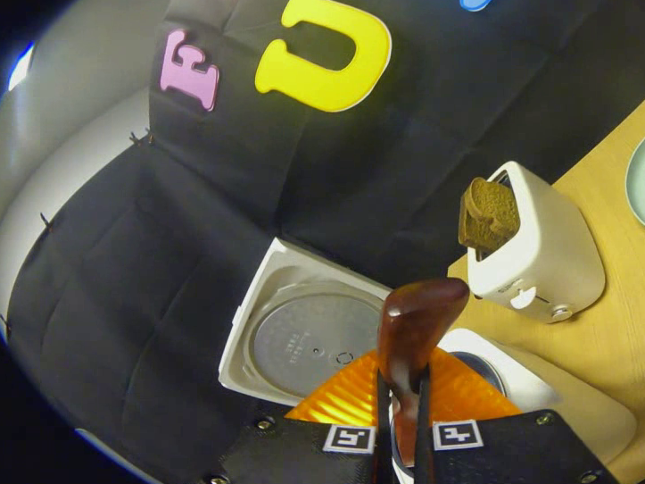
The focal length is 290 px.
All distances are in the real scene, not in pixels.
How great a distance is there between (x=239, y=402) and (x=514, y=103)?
1.321 meters

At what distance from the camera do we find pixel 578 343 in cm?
23.8

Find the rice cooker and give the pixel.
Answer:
(308,335)

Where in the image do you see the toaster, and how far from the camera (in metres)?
[540, 251], 0.222 metres

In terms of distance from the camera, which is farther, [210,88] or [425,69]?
[210,88]

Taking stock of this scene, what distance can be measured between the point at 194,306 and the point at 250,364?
0.837 meters

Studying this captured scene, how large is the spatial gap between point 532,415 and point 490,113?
0.579 metres

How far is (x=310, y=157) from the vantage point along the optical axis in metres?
0.709

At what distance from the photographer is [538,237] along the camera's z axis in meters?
0.229

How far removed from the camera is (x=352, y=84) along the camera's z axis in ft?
1.699

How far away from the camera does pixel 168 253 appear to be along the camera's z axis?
1.036 metres

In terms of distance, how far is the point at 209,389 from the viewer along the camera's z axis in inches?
36.40

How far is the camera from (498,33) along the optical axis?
11.72 inches

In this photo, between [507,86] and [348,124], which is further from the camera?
[348,124]

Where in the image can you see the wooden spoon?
(409,335)

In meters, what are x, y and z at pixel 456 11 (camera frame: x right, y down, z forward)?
(0.195, -0.464, 0.303)

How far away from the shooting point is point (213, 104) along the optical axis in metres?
0.722

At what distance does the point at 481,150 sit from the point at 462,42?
0.267 metres

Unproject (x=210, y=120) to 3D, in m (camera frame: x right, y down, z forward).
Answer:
(-0.374, -0.403, 0.767)

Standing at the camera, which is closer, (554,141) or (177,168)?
(554,141)
